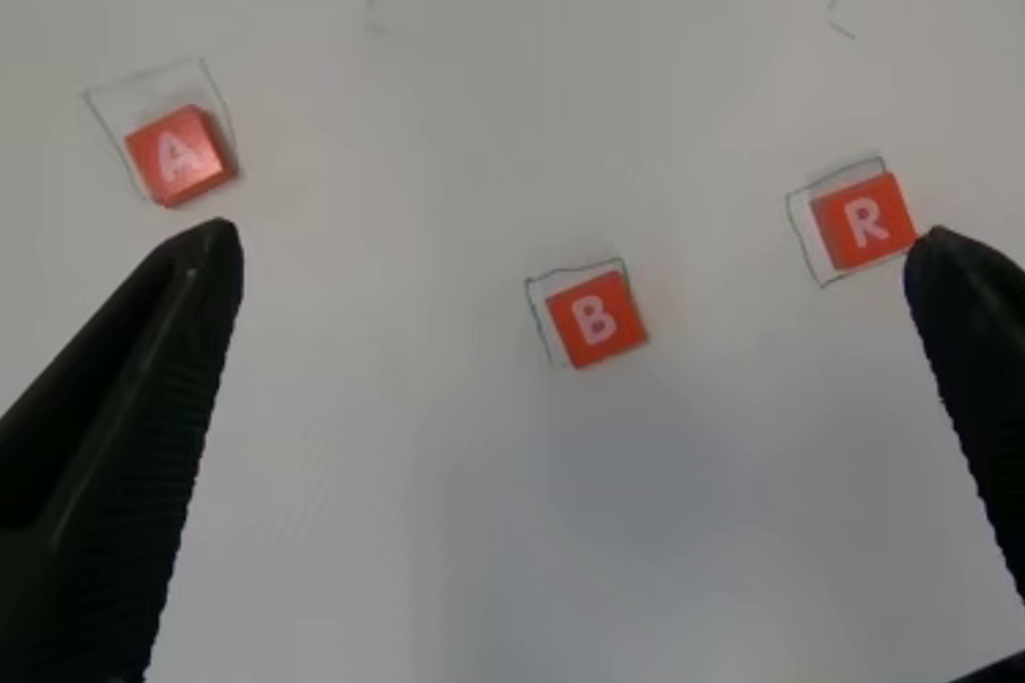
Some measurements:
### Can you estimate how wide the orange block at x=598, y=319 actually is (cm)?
approximately 3.1 cm

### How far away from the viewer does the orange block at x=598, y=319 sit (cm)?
approximately 33.8 cm

